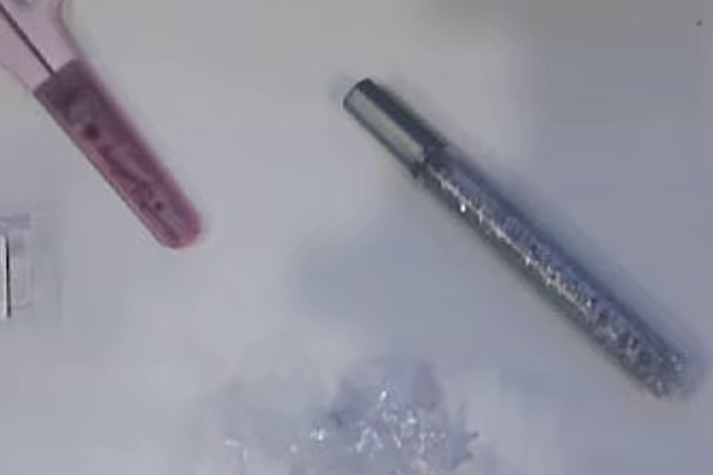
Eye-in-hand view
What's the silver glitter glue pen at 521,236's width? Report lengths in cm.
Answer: 1.5 cm
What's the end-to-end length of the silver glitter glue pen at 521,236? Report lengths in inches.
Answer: 5.2 in
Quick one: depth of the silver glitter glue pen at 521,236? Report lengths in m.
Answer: 0.298 m
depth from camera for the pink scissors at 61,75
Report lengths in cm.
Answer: 32.9 cm
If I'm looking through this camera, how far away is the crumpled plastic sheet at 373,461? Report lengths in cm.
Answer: 31.0 cm
